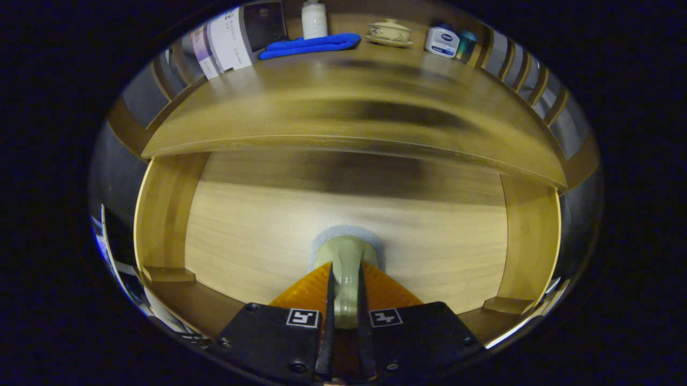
Query: What's the depth to the surface at [360, 208] in cm? Reply in plain English.
Result: The camera is separated from the surface at [360, 208] by 20.8cm.
Query: How far from the camera would you say the surface at [341, 171] is in cm? Reply in plain English.
Result: The surface at [341, 171] is at a depth of 22.8cm.
Query: In this picture, how far from the camera is the surface at [345, 186] in cm? Reply in plain English.
Result: The surface at [345, 186] sits 22.0cm from the camera.
Query: Estimate the distance from the camera to the surface at [426, 242]. Give it in cm. Reply in plain English.
Result: From the look of it, the surface at [426, 242] is 18.9cm from the camera.
Query: Please tell me the depth of the surface at [479, 209] as seen from the camera. Give it in cm. Reply in plain English.
Result: In camera coordinates, the surface at [479, 209] has a depth of 20.5cm.
Query: I need to know if the surface at [263, 222] is closer than 10cm to the camera.
Result: No.
